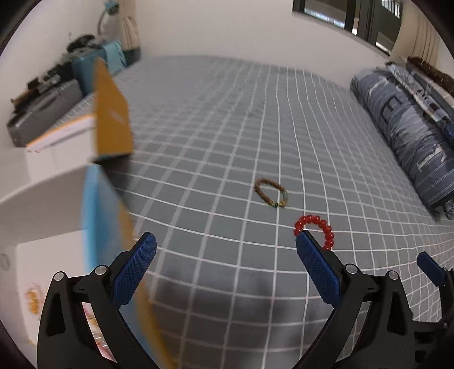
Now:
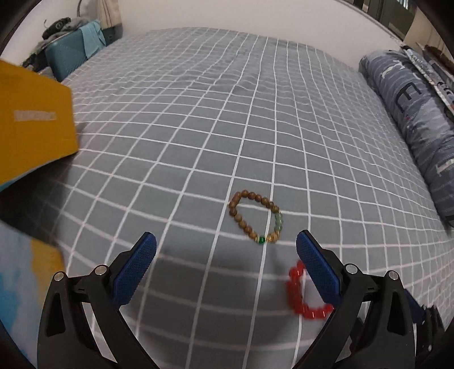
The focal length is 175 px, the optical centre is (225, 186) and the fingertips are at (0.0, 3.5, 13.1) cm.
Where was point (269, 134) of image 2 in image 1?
[275, 147]
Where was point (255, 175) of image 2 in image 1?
[268, 170]
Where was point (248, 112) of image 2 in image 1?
[260, 133]
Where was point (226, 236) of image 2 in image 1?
[254, 202]
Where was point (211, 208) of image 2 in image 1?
[243, 188]
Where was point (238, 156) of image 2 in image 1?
[256, 160]
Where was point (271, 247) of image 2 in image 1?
[282, 211]
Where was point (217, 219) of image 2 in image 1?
[247, 194]
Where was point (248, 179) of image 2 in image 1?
[264, 172]
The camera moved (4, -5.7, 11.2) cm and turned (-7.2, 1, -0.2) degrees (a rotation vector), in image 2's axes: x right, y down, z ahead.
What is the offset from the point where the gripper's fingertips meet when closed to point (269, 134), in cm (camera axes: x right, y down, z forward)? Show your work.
Same point in image 1: (275, 147)
Lens distortion: too large to triangulate
Depth ≈ 26.6 cm
Right of the camera ≈ 7.1 cm
Down from the camera ≈ -8.3 cm
From the fingertips = (right, down, depth) - fingertips = (7.1, -8.3, 26.6) - (0.0, 3.5, 13.1) = (7.1, -11.8, 13.5) cm
If I closed now, would that point be between the fingertips? no
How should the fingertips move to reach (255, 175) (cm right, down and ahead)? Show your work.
Same point in image 1: (268, 170)
Lens distortion: small
With the camera's turn undone = (268, 170) rotated by (7.2, -1, 0.2) degrees = (266, 148)
Disparity in y = 148 - 175 = -27 px
Pixels from centre = 148 - 186 = -38 px
Depth = (focal length · move down - pixels from centre · move ahead) / disparity = (175 · (-5.7) - (-38) · 11.2) / (-27) = (-997.5 - (-425.6)) / (-27) = -571.9 / (-27) = 21.2 cm
Right of the camera = (x - centre x) · depth / focal length = (255 - 225) · 21.2 / 175 = 3.6 cm
Down from the camera = (y - centre y) · depth / focal length = (175 - 186) · 21.2 / 175 = -1.3 cm
From the fingertips = (right, down, depth) - fingertips = (3.6, -1.3, 21.2) - (0.0, 3.5, 13.1) = (3.6, -4.8, 8.1) cm
If I closed now, would that point be between the fingertips? no
